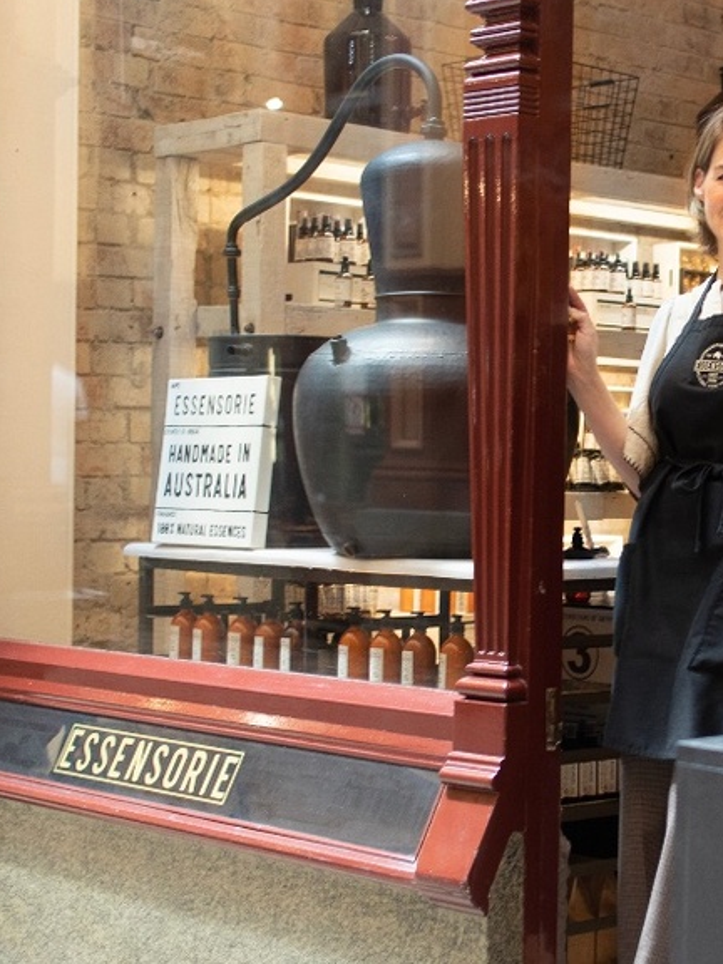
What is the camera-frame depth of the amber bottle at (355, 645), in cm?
302.0
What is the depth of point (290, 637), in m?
3.154
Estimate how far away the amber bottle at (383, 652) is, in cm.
295.1
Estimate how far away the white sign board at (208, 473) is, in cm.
345.1
